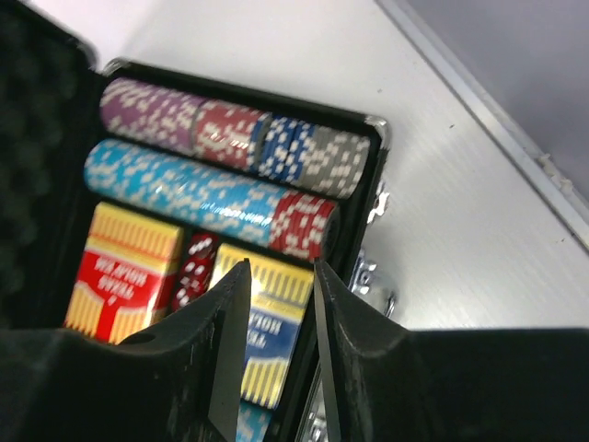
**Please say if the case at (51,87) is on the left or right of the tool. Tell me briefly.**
My answer: left.

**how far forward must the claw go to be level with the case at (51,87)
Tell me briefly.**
5.4 in from the fingertips.

